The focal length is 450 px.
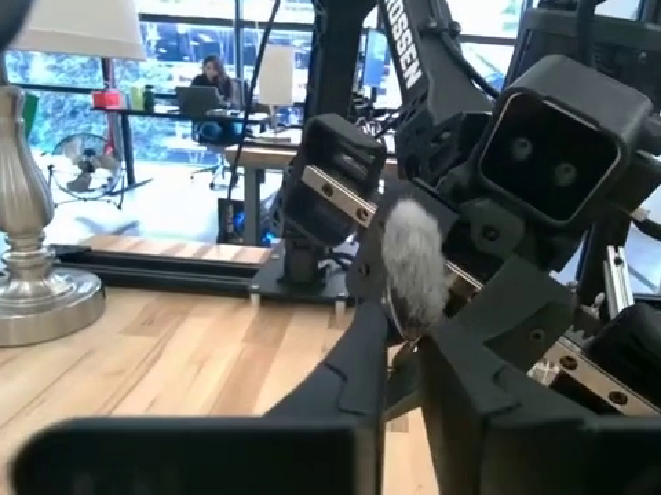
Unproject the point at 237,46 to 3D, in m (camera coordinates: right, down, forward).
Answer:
(-0.839, -1.838, 4.137)

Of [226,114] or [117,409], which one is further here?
[226,114]

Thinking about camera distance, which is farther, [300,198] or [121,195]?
[121,195]

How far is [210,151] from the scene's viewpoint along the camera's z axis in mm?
4339

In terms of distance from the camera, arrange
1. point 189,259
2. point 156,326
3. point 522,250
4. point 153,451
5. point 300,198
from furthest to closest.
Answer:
point 189,259 → point 156,326 → point 300,198 → point 522,250 → point 153,451

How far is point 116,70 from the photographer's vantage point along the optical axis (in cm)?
410.2

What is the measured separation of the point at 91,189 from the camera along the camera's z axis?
4.033 m

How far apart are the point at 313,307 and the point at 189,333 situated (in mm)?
151

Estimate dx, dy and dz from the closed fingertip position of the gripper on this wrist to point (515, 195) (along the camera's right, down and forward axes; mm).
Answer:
(52, -40, 56)

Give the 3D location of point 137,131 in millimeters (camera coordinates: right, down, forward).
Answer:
(-1797, -1085, 4296)

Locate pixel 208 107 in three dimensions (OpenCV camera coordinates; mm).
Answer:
(-1124, -1298, 4241)

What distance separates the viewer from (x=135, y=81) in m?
4.143

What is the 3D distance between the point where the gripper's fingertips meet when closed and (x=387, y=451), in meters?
0.273

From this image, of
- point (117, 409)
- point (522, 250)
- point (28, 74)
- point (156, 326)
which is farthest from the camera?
point (28, 74)

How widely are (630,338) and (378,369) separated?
0.131 m

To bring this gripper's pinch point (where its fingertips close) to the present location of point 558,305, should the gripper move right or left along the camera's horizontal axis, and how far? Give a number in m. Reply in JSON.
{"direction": "right", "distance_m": 0.059}

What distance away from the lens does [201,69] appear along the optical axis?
4197 millimetres

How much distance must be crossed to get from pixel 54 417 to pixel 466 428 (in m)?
0.407

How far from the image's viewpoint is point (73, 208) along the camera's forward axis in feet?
12.945

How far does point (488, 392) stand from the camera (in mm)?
63

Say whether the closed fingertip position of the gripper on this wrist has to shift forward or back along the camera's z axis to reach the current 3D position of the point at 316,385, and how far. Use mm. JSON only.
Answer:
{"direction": "back", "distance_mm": 41}

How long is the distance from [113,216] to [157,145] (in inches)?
35.71

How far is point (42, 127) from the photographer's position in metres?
3.987

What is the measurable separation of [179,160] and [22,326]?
4150 millimetres

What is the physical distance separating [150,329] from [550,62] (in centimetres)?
47.6

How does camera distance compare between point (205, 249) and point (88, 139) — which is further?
point (88, 139)

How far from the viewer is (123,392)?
40.5cm
